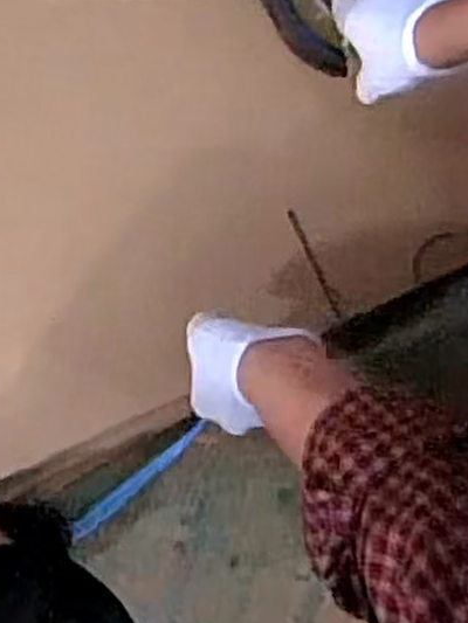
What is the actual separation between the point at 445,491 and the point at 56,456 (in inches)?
13.81

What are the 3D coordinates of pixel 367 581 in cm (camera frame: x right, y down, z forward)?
(5.7, 11.4, 39.9)

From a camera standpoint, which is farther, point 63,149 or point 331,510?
point 63,149

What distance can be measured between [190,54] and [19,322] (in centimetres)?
25.7

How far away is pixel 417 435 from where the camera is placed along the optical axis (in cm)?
42.7

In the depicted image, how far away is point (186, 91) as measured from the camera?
70.2 centimetres

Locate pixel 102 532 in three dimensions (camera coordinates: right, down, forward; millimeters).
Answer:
(-102, 167, 698)

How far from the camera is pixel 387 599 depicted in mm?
387

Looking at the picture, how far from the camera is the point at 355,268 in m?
0.694

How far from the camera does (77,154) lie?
70.2 cm

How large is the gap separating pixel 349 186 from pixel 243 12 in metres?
0.166

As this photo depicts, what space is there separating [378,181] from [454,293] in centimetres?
10.5

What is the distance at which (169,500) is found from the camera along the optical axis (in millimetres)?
707

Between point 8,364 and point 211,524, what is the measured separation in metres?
0.201

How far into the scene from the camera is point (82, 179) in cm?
70.5

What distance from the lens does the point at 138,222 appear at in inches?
28.09

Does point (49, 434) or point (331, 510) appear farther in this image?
point (49, 434)

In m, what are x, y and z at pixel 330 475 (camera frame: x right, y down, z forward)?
(0.044, 0.074, 0.422)

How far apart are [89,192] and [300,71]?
200mm

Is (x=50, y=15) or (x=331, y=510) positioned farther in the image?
(x=50, y=15)

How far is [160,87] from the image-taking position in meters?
0.699
